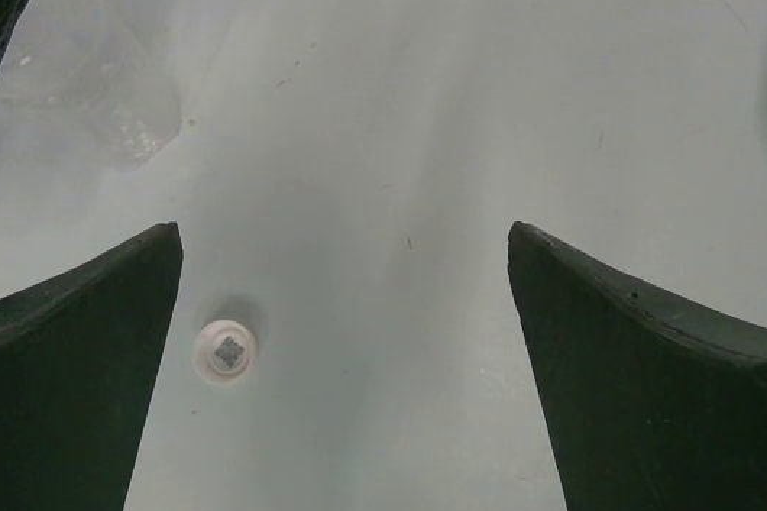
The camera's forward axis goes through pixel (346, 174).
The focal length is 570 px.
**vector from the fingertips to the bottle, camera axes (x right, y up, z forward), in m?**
-0.167, 0.086, 0.201

